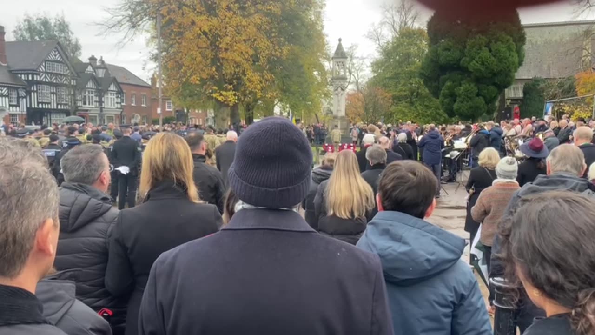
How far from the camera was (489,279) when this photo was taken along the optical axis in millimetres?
3844

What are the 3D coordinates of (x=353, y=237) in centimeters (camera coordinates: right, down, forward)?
(47, 60, 424)

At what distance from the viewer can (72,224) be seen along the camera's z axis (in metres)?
2.92

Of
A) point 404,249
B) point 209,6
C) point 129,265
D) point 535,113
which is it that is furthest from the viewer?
point 535,113

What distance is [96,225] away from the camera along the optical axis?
2982 mm

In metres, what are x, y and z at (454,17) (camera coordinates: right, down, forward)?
(0.47, -0.45, 1.49)

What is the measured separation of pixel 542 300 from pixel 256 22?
25.9 meters

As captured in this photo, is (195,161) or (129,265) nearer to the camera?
(129,265)

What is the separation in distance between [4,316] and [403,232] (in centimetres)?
165

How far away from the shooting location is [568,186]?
3885 mm

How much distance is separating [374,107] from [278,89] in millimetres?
14376

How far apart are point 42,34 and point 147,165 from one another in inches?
2968

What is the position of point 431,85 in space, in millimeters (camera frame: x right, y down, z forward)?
(7941, -4847, 29766)

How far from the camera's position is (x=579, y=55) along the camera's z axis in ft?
19.4

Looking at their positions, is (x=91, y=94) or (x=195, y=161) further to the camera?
(x=91, y=94)

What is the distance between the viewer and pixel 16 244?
4.40ft

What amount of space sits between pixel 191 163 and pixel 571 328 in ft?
8.55

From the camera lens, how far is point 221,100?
2641cm

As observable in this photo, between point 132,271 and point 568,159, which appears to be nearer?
point 132,271

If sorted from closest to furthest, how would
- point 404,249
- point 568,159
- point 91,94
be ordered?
point 404,249
point 568,159
point 91,94

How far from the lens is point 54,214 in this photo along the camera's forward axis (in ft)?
4.94

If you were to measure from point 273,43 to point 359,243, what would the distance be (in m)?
26.5

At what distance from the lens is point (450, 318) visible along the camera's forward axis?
236 centimetres
